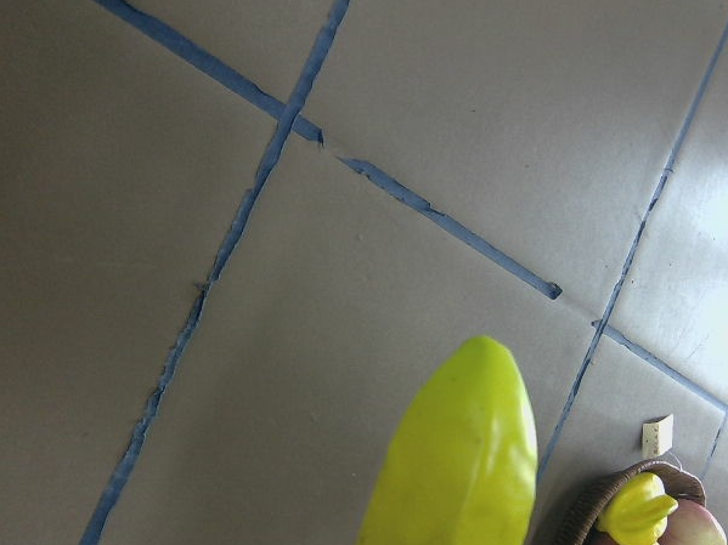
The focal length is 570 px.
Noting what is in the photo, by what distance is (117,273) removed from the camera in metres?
0.293

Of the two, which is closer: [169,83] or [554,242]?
[169,83]

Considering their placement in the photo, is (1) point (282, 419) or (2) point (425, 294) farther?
(2) point (425, 294)

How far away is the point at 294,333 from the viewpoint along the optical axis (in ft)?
1.187

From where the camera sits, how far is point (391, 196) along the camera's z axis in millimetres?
384

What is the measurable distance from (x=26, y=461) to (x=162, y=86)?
0.665 ft

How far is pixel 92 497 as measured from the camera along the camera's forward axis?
0.308 metres

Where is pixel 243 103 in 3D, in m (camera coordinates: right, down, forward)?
(-0.066, -0.093, 0.314)

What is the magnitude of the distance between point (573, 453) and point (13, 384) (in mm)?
511

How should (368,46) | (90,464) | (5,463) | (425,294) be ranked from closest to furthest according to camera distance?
1. (5,463)
2. (90,464)
3. (368,46)
4. (425,294)

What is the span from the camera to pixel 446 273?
0.428 meters

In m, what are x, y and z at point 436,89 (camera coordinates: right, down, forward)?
(0.050, -0.125, 0.388)

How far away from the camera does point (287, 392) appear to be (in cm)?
36.8

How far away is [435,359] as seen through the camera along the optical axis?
1.443ft

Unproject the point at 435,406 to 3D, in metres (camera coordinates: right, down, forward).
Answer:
(0.027, 0.051, 0.214)

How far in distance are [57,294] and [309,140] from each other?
0.161m

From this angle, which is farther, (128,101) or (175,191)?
(175,191)

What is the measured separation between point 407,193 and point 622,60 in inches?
10.31

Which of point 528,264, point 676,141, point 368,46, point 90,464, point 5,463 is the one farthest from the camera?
point 676,141

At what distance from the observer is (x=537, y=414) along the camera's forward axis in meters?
0.532

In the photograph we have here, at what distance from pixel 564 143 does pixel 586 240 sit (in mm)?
98

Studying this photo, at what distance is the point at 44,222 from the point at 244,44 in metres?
0.138

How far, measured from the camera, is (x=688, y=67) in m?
0.563
